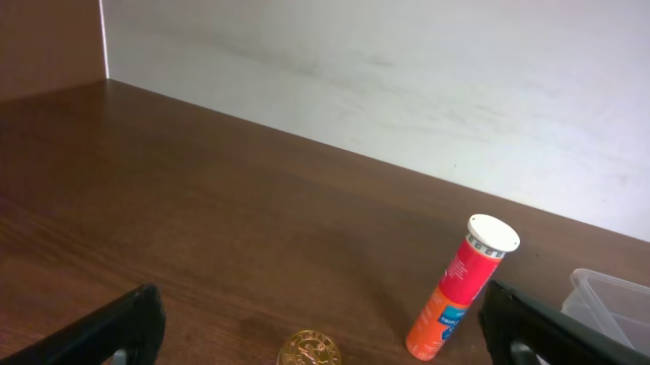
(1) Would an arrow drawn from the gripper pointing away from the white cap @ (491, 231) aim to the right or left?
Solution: left
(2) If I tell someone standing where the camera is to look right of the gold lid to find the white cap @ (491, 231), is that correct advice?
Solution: yes
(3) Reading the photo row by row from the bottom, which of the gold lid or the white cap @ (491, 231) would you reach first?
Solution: the gold lid
